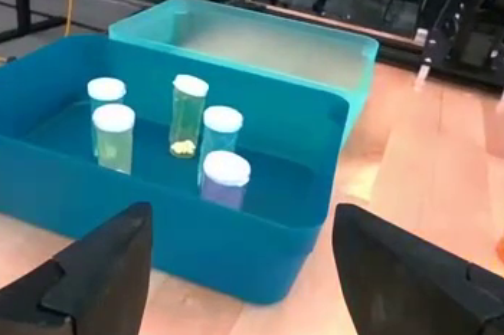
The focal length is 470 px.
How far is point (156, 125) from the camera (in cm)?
43.4
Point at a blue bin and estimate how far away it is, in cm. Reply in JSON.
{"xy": [10, 120], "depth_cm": 36.5}
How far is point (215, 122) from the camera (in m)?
0.320
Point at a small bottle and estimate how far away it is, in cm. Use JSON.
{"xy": [189, 86], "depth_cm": 36.0}
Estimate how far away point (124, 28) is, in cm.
45.8
